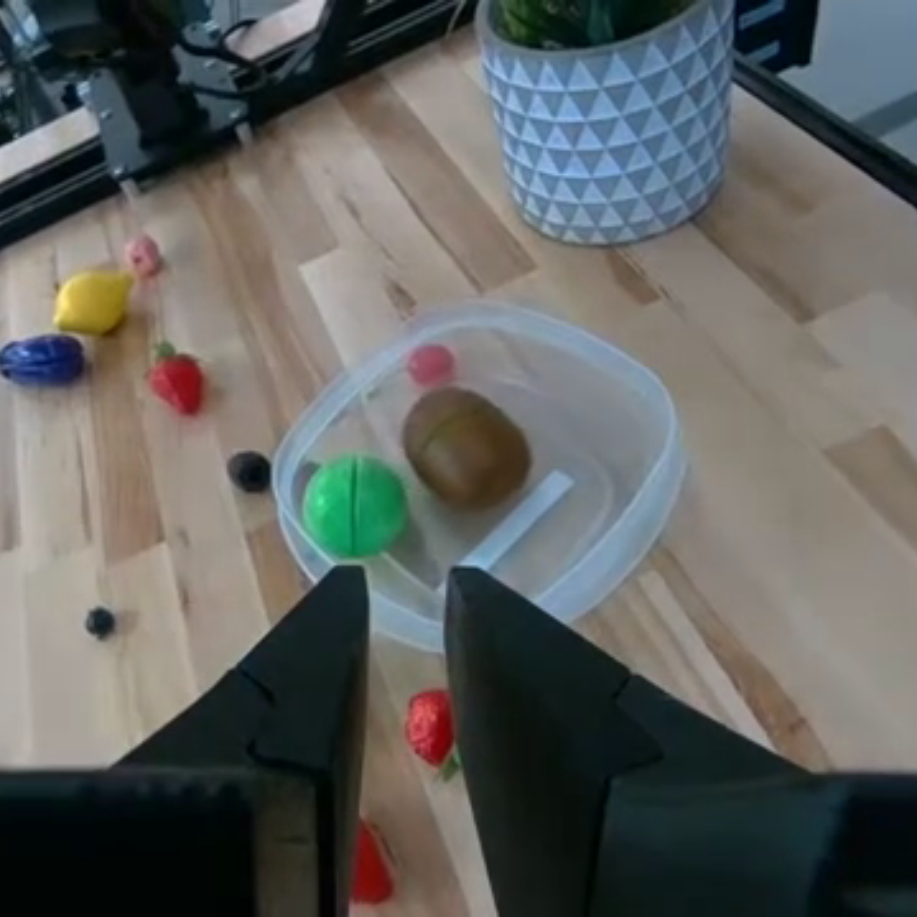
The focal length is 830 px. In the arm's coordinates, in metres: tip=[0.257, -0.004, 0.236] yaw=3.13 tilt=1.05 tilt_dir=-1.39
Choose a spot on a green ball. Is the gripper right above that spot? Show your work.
Green ball: at (357, 492)
Spot straight below the gripper: below the image
Offset right in the image ≈ -0.070 m
Offset up in the image ≈ 0.173 m
Image right, in the arm's axes = (cos(yaw), sin(yaw)) = (cos(3.13), sin(3.13)) = (-1.000, 0.012)
Image up, in the arm's axes = (-sin(yaw), cos(yaw)) = (-0.012, -1.000)
Move = offset right × image right + offset up × image up = -0.070 × (-1.000, 0.012) + 0.173 × (-0.012, -1.000) = (0.068, -0.174) m
Goal = tip + move = (0.257, -0.004) + (0.068, -0.174) = (0.325, -0.178) m
Length of the move = √(0.068² + (-0.174)²) = 0.187 m
Lined up (within 0.02 m)? 0.187 ≥ 0.02, so no
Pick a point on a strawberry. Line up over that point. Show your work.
Strawberry: at (177, 373)
Spot straight below the gripper: below the image
Offset right in the image ≈ -0.192 m
Offset up in the image ≈ 0.304 m
Image right, in the arm's axes = (cos(yaw), sin(yaw)) = (cos(3.13), sin(3.13)) = (-1.000, 0.012)
Image up, in the arm's axes = (-sin(yaw), cos(yaw)) = (-0.012, -1.000)
Move = offset right × image right + offset up × image up = -0.192 × (-1.000, 0.012) + 0.304 × (-0.012, -1.000) = (0.188, -0.306) m
Goal = tip + move = (0.257, -0.004) + (0.188, -0.306) = (0.445, -0.310) m
Length of the move = √(0.188² + (-0.306)²) = 0.359 m
Already lined up (within 0.02 m)? 0.359 ≥ 0.02, so no
